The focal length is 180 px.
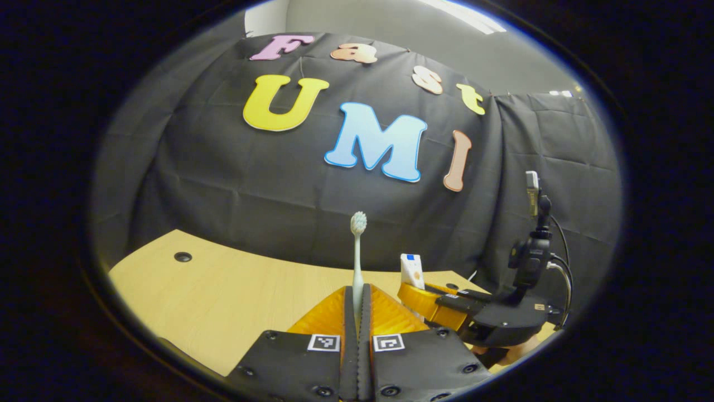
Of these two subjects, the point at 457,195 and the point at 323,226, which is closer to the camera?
the point at 323,226

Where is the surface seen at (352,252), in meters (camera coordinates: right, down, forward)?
(-0.021, 0.225, 0.722)

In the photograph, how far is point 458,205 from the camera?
817mm

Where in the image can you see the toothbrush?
(357,251)

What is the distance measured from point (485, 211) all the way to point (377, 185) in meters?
0.703

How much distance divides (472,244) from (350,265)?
2.380 feet

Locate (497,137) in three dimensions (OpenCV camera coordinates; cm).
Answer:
(91.5, -50.1, 81.2)

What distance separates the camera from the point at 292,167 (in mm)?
629

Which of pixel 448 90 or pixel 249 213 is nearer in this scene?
pixel 249 213

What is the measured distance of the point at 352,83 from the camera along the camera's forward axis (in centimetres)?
63.8

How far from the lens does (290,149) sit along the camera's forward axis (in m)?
0.619

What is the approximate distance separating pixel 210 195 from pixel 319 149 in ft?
1.660

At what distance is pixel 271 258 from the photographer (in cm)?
49.4

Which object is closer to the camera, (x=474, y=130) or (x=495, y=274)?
(x=495, y=274)

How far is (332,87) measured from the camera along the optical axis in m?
0.620

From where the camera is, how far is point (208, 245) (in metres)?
0.395

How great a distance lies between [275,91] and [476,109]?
3.754 ft

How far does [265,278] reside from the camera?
370mm
